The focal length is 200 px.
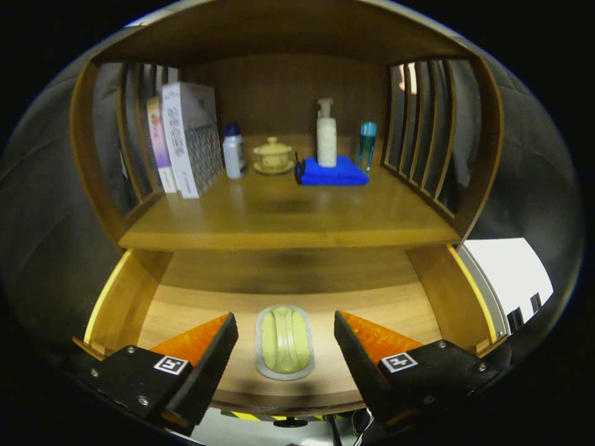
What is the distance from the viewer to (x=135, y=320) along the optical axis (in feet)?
0.664

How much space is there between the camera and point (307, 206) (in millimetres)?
310

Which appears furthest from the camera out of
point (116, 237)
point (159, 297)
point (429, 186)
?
point (429, 186)

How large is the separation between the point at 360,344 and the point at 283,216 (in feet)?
0.730

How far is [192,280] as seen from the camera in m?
0.309

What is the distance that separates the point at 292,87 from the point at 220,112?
0.188 meters

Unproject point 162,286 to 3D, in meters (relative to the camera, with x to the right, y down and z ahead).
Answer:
(-0.242, 0.130, 0.290)

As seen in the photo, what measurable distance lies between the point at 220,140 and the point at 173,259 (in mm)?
335

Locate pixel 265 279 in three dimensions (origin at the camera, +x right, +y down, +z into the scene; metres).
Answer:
(-0.052, 0.106, 0.321)

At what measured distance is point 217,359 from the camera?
83 millimetres

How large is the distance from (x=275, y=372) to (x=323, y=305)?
13.6 centimetres

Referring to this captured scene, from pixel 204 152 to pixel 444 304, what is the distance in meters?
0.527

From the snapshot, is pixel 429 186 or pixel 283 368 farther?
pixel 429 186

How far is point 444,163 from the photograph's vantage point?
26.4 cm

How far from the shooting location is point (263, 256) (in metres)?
0.364

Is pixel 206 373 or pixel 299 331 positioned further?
pixel 299 331

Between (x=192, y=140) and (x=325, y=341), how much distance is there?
41.4cm

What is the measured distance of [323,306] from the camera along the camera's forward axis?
0.910ft

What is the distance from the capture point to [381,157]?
1.658ft

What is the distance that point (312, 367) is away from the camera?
0.192m

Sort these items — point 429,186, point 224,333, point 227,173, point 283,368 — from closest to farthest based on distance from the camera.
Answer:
point 224,333, point 283,368, point 429,186, point 227,173

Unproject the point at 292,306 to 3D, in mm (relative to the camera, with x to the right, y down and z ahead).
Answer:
(-5, 140, 276)
